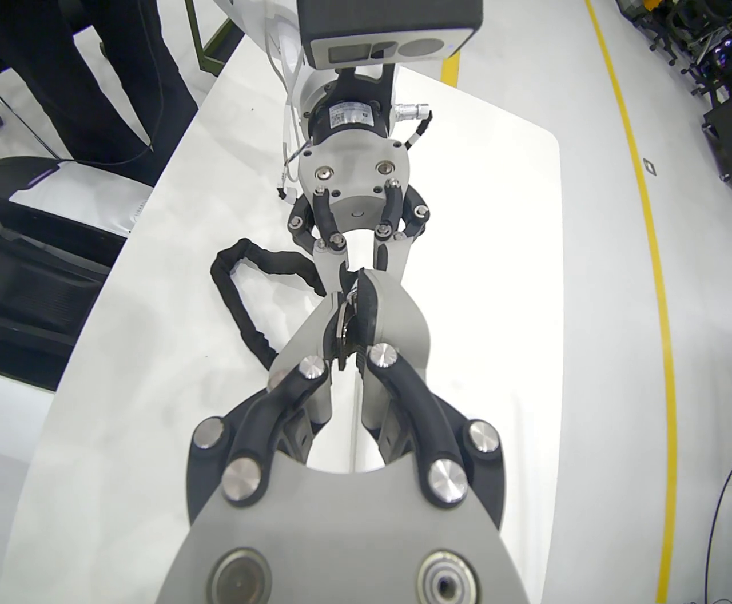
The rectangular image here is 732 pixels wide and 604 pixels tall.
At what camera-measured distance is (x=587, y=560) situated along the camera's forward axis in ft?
3.092

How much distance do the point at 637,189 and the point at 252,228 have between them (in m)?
2.432

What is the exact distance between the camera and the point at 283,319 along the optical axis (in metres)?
0.324

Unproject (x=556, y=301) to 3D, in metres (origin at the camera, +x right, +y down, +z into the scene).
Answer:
(0.317, 0.014, 0.415)

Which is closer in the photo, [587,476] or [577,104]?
[587,476]

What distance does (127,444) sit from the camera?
0.262 m

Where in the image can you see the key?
(342, 326)

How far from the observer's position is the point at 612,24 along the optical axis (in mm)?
2386

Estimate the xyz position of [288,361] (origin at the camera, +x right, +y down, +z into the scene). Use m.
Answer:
(-0.023, 0.024, 0.096)

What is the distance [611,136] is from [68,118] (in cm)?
274.4

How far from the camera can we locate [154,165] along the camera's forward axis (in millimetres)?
698

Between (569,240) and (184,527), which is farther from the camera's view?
(569,240)

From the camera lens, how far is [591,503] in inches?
39.63

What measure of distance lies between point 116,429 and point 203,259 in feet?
0.638

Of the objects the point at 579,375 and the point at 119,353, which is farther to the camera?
the point at 579,375

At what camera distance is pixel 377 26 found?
0.099m

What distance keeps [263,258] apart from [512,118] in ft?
1.749

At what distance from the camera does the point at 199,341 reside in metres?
0.301
